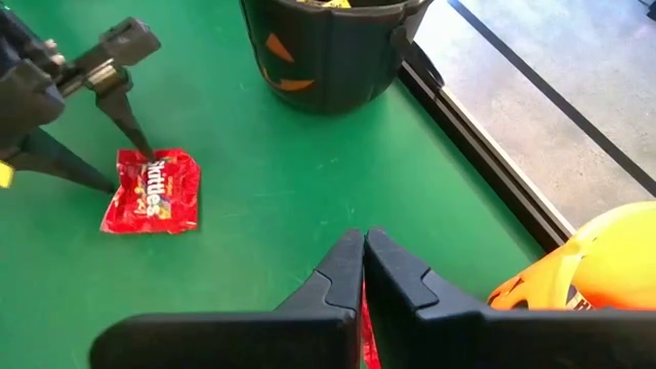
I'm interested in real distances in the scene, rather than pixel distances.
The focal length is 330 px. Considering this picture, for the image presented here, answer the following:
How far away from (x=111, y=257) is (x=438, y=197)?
289 millimetres

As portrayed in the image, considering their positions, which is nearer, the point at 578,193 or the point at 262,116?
the point at 262,116

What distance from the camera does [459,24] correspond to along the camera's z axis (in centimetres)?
181.3

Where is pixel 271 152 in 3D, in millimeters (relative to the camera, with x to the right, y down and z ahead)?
(-61, -32, 328)

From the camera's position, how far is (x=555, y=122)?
153.0 centimetres

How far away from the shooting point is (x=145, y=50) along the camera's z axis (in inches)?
9.42

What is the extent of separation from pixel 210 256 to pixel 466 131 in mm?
270

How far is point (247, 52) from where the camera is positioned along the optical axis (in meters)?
0.387

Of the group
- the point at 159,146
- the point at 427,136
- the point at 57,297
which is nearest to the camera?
the point at 57,297

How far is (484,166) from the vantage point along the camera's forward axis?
0.326 m

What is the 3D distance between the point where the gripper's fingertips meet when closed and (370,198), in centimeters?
20.5

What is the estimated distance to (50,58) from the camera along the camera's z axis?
0.686 ft

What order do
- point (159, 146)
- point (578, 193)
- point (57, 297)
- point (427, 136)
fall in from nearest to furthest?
point (57, 297)
point (159, 146)
point (427, 136)
point (578, 193)

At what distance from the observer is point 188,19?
0.405 m

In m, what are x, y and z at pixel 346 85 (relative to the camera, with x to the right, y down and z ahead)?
(0.013, -0.089, 0.299)

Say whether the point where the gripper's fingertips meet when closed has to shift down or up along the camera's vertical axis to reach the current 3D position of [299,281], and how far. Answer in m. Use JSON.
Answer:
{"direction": "down", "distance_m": 0.061}

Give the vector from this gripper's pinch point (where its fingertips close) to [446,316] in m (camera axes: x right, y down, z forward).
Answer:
(0.008, 0.003, -0.055)

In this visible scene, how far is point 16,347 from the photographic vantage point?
0.235m

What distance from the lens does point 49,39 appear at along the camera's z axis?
373 mm

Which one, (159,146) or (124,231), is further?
(159,146)

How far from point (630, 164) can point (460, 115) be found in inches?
63.54

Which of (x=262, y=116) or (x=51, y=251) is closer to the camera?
(x=51, y=251)

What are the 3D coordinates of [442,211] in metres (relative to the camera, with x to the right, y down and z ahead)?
(0.102, 0.025, 0.312)

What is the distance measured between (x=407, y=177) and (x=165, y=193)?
0.729 ft

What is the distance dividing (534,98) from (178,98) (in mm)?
1710

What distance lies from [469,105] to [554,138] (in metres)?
0.396

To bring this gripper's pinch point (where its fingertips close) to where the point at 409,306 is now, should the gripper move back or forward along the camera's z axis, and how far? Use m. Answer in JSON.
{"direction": "back", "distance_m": 0.048}
